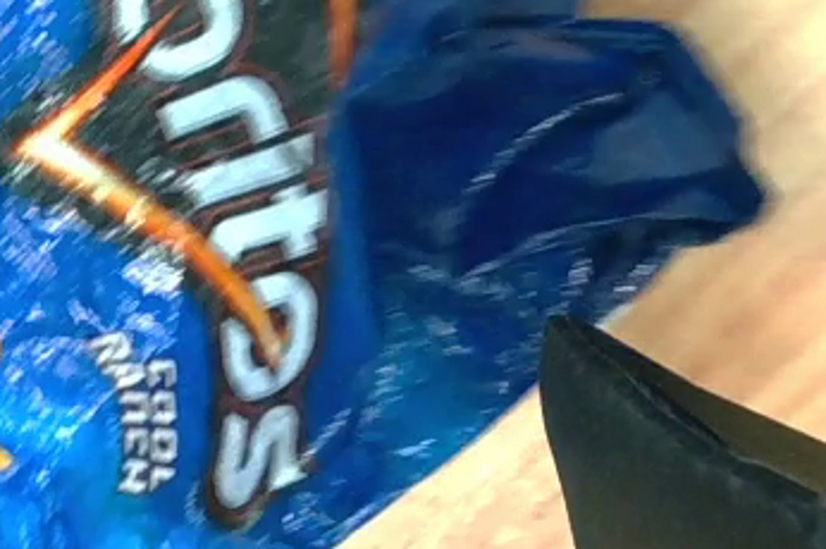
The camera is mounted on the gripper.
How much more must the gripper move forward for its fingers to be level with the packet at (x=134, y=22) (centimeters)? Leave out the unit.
5.8
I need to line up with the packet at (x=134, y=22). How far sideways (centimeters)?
2.5 left
